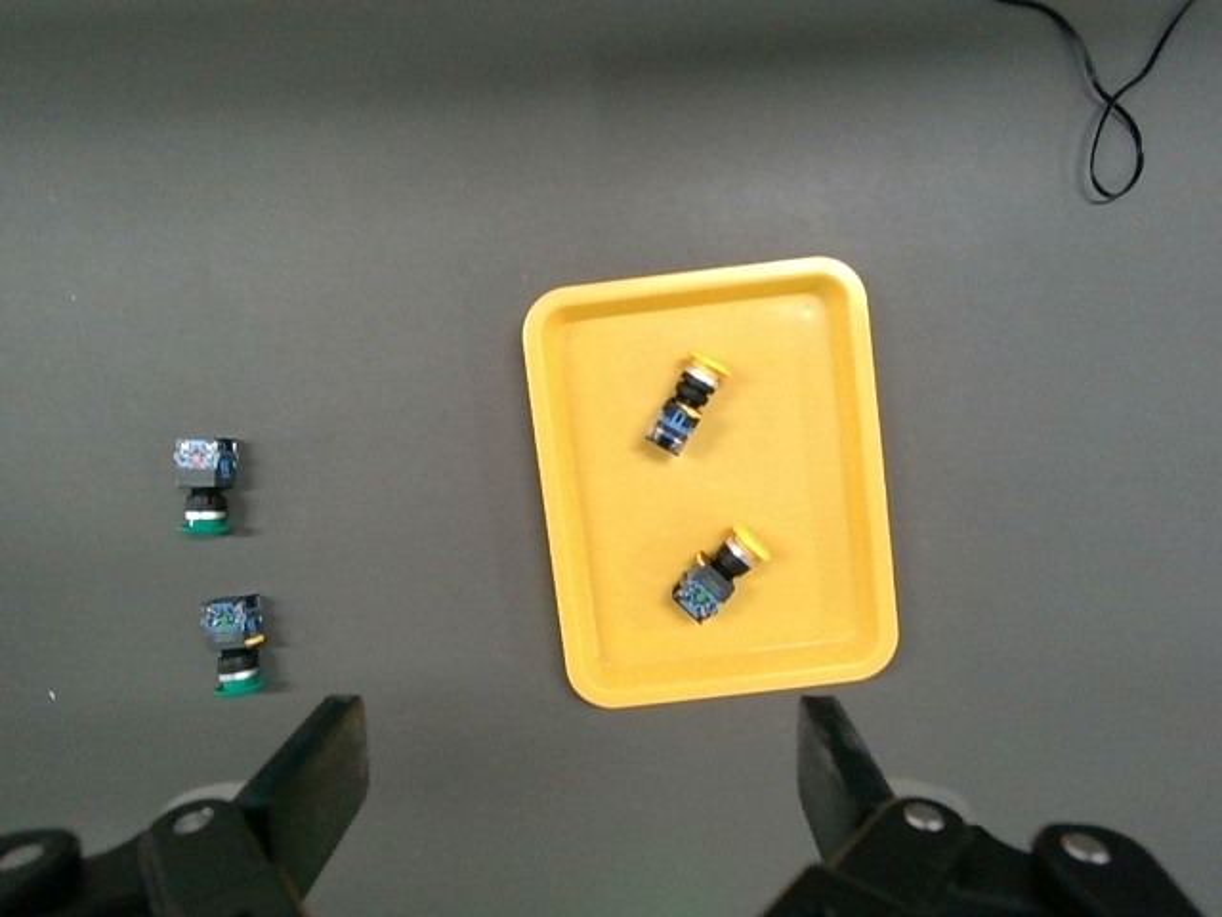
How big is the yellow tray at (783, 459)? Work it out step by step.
Physical span ≈ 33.1 cm
Edge pixels: (689, 273), (736, 693)
Span in pixels = √((736 - 689)² + (693 - 273)²) = 423 px
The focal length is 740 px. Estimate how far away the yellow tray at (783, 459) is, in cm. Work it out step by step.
Distance = focal length × physical span / span in pixels = 740 × 33.1 / 423 = 57.9 cm
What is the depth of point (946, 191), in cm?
57.9
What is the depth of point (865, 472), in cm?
57.4
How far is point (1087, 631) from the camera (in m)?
0.604
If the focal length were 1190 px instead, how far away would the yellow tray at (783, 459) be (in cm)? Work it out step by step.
Distance = focal length × physical span / span in pixels = 1190 × 33.1 / 423 = 93.1 cm
